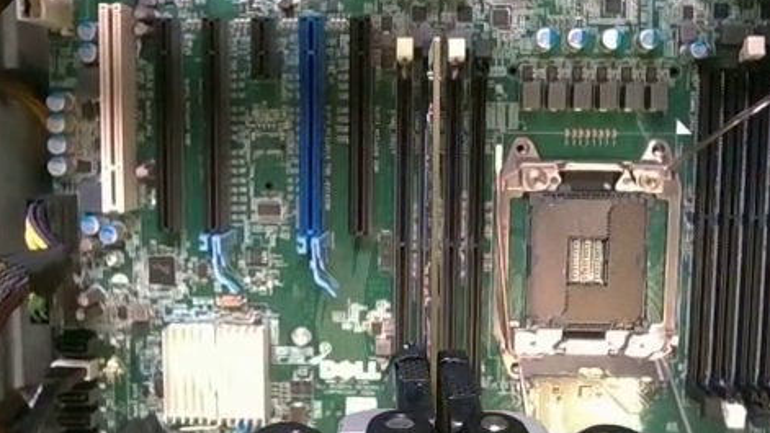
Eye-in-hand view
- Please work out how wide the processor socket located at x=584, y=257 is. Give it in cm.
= 7.6
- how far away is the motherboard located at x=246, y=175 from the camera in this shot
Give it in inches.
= 10.8
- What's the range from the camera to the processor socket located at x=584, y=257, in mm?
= 270
